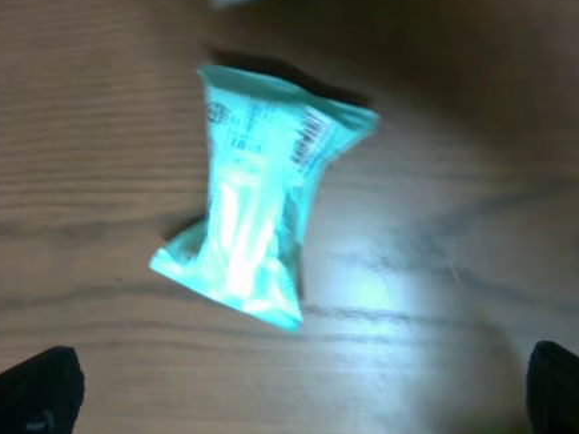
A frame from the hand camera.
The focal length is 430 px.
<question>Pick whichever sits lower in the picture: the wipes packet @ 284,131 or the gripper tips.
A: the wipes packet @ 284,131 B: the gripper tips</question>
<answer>B: the gripper tips</answer>
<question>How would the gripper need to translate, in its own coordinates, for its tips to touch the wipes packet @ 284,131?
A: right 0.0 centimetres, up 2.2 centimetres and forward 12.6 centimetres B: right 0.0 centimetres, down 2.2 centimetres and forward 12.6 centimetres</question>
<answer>A: right 0.0 centimetres, up 2.2 centimetres and forward 12.6 centimetres</answer>
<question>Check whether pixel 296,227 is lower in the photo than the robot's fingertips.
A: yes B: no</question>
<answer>B: no</answer>
